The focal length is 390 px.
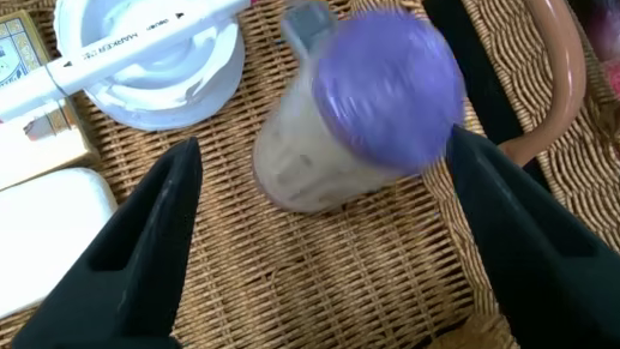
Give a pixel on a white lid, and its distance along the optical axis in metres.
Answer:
(150, 52), 0.198 metres

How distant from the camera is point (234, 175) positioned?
0.236m

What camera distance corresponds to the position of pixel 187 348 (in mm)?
214

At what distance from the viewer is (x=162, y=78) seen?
8.45 inches

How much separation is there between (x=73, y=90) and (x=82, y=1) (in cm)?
5.7

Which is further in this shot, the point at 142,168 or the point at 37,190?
the point at 142,168

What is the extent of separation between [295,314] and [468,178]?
5.96 inches

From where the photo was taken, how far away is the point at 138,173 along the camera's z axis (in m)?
0.227

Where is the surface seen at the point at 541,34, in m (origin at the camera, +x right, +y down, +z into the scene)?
(0.097, -0.059, 0.163)

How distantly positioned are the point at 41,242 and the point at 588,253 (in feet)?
0.751

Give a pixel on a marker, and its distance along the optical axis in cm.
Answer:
[113,50], 18.9 cm

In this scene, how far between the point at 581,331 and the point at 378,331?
0.177m

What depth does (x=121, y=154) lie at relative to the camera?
227 mm

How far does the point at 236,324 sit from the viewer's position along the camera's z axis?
220 millimetres

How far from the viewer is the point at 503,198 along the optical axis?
0.302 feet

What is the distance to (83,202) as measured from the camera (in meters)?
0.202

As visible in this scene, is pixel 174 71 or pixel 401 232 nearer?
pixel 174 71

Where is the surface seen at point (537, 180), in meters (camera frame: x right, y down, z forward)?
(0.162, 0.004, 0.282)
